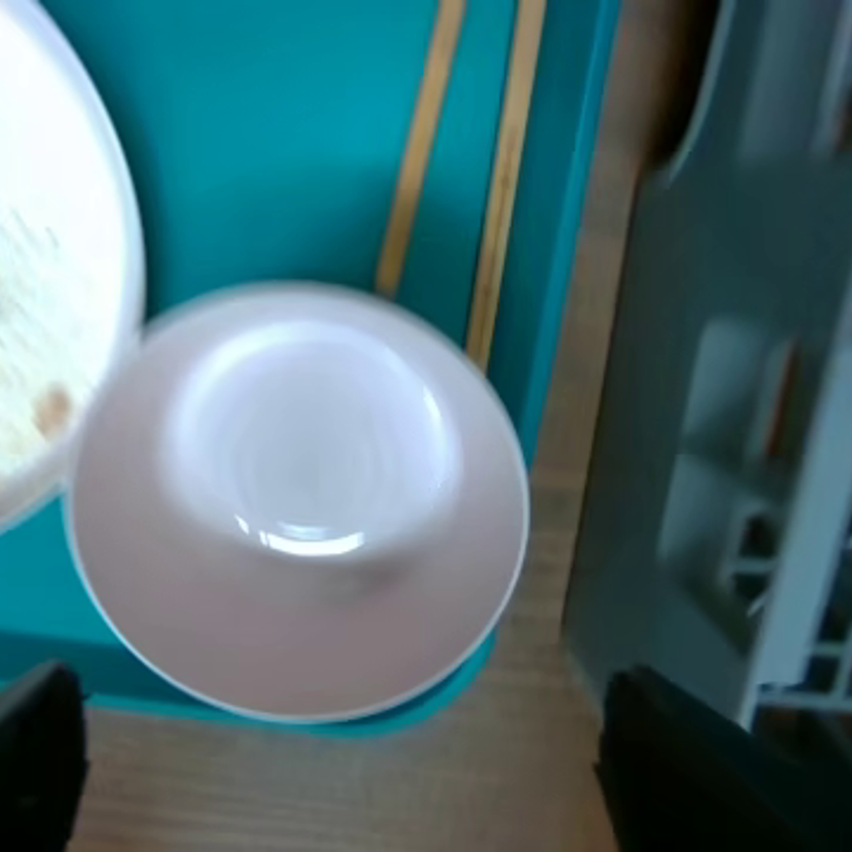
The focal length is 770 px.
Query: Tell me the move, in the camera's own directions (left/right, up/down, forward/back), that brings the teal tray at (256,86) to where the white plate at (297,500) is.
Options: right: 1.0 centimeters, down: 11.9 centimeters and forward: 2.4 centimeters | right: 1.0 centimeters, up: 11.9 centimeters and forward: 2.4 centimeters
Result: right: 1.0 centimeters, down: 11.9 centimeters and forward: 2.4 centimeters
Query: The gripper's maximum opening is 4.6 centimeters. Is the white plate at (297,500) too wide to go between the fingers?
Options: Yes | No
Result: Yes
